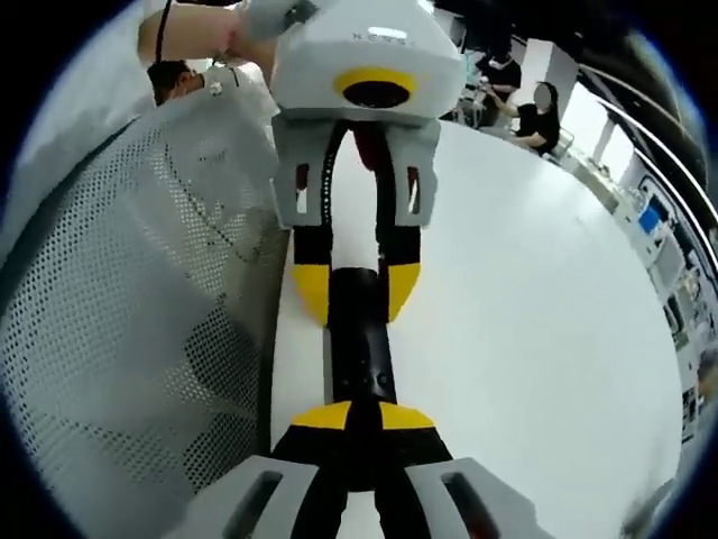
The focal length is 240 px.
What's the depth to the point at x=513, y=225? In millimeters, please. 268 millimeters
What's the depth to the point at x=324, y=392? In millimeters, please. 136 millimeters
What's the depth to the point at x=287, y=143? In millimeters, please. 103 millimeters
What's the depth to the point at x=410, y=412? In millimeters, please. 92 millimeters
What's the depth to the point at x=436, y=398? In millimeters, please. 140 millimeters
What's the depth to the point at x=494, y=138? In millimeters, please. 575 millimeters
